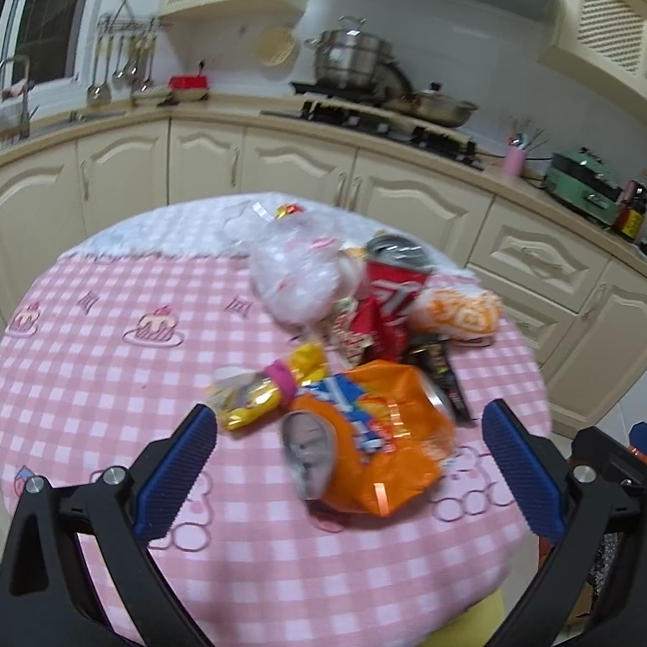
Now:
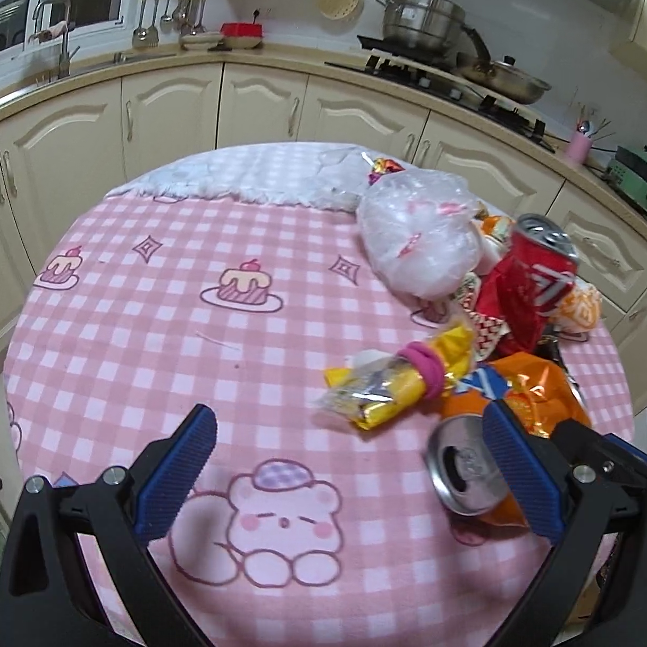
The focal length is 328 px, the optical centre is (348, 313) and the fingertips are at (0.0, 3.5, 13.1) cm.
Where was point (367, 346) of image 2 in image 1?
[247, 367]
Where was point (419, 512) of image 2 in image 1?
[278, 499]
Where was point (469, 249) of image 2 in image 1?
[331, 276]
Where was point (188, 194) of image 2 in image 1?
[121, 255]
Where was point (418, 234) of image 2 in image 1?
[291, 270]
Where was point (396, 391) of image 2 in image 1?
[256, 399]
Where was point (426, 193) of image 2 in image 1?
[302, 233]
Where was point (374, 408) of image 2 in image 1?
[234, 412]
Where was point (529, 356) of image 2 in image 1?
[386, 363]
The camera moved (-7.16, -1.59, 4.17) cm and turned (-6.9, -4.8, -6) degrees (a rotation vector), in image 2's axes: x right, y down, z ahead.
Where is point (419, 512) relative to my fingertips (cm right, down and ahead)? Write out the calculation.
Same point in image 1: (278, 499)
Lens distortion: too large to triangulate
Depth by eye ≈ 13.8 cm
Right of the camera ≈ 3.5 cm
Down from the camera ≈ 9.9 cm
From the fingertips = (right, down, depth) − fingertips = (3.5, 9.9, 13.8) − (0.0, 3.5, 13.1) = (3.5, 6.4, 0.7) cm
Would closing now pinch that exact spot? no
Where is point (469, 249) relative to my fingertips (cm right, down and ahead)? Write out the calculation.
Same point in image 1: (331, 276)
Lens distortion: too large to triangulate
Depth by eye ≈ 21.6 cm
Right of the camera ≈ 8.4 cm
Down from the camera ≈ -4.5 cm
From the fingertips = (right, down, depth) − fingertips = (8.4, -4.5, 21.6) − (0.0, 3.5, 13.1) = (8.4, -8.0, 8.5) cm
Would closing now pinch that exact spot? no
